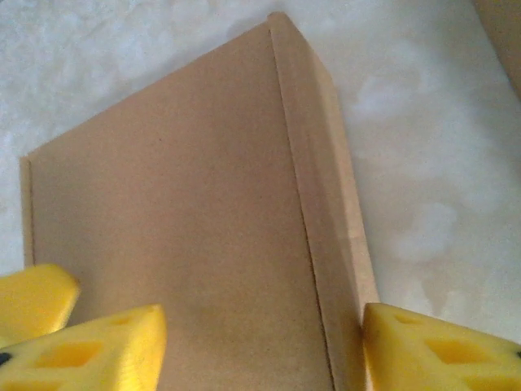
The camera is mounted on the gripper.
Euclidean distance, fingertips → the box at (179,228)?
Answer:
4.1 centimeters.
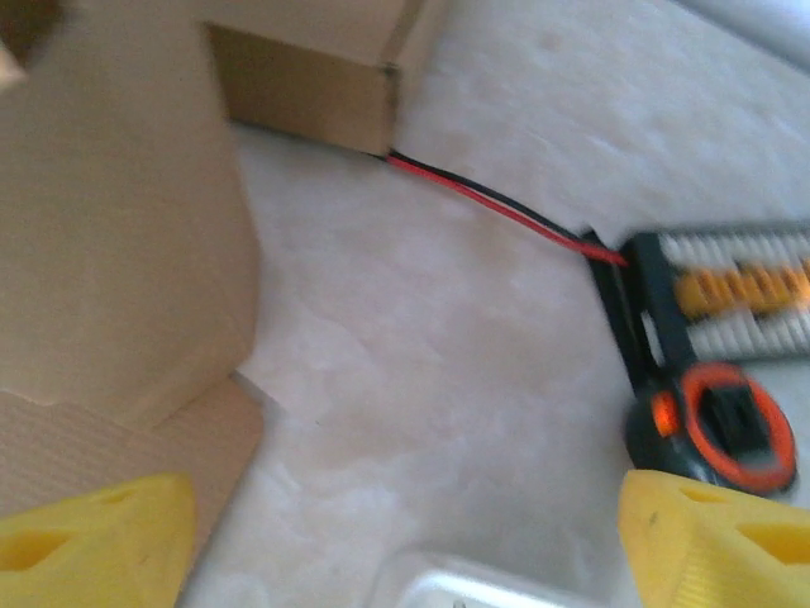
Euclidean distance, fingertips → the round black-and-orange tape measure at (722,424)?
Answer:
14.3 centimeters.
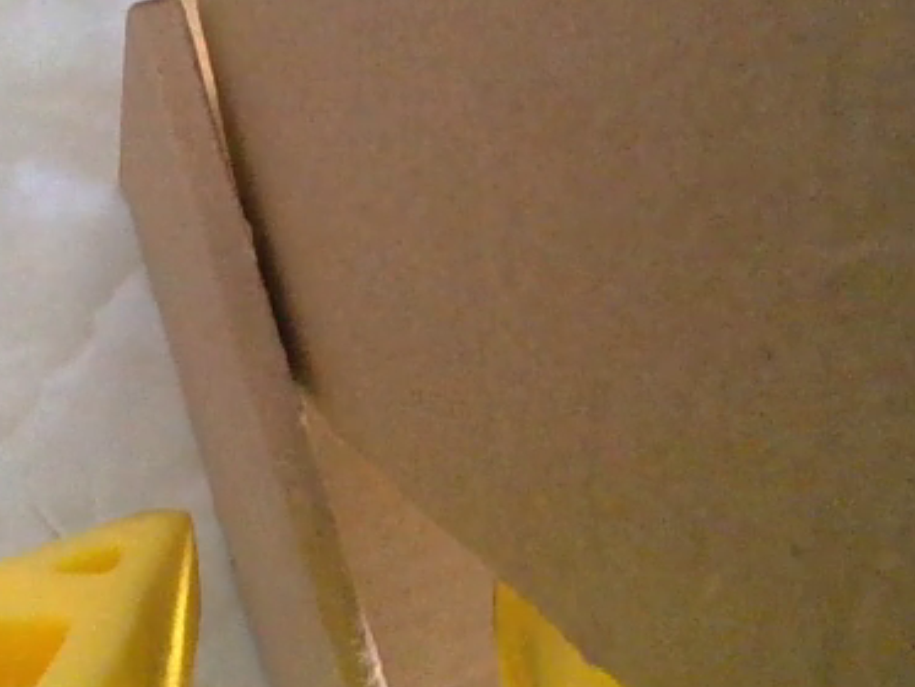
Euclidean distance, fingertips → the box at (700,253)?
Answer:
5.9 centimeters.
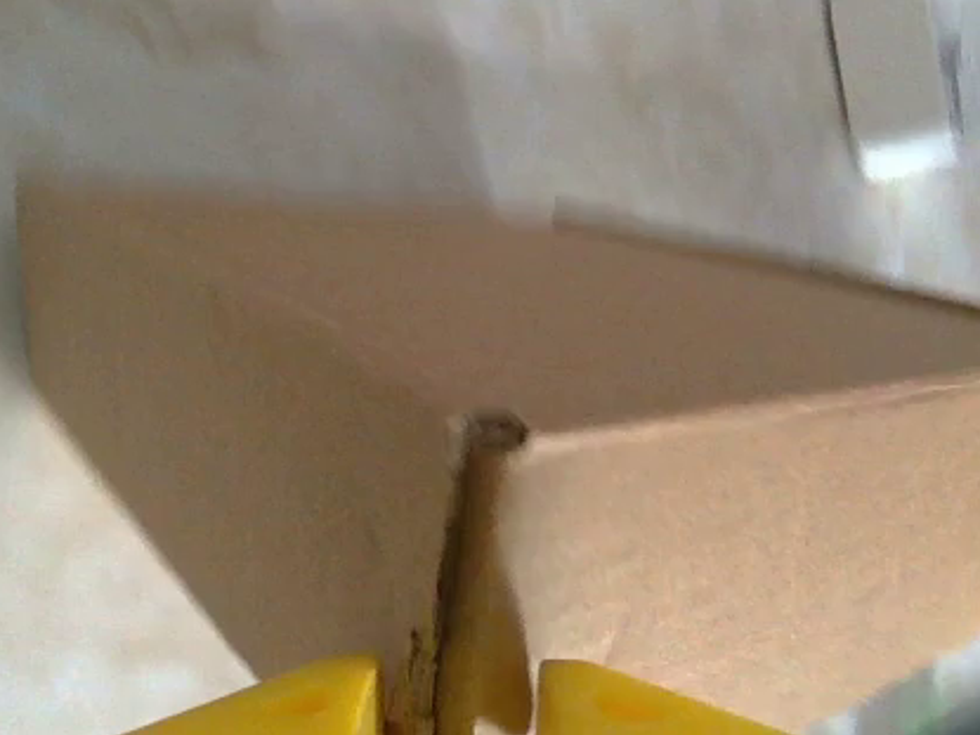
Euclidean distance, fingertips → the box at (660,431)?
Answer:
3.4 centimeters.
